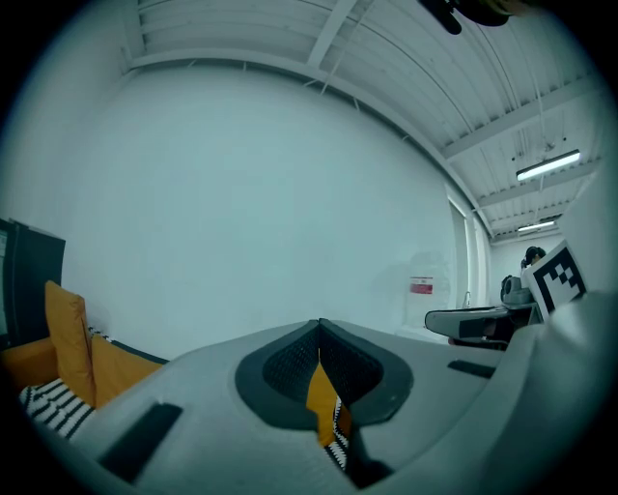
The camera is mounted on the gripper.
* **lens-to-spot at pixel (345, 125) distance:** 0.945 m.
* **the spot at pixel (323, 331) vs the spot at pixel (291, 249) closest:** The spot at pixel (323, 331).
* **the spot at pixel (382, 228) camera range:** 0.886 m.
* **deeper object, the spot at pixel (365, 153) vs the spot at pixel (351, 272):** The spot at pixel (365, 153).
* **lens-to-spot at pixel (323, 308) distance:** 0.665 m.
